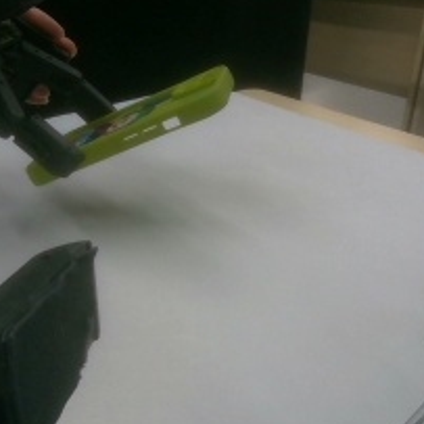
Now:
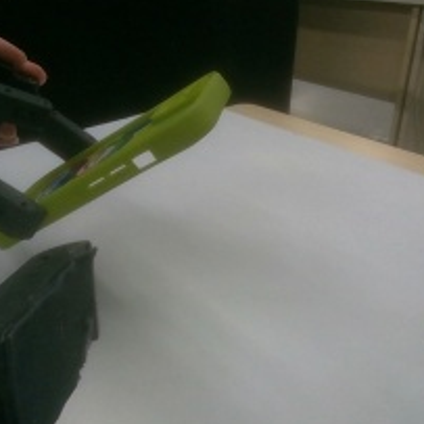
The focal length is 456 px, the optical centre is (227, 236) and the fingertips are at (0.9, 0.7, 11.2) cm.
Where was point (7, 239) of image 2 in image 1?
[47, 175]
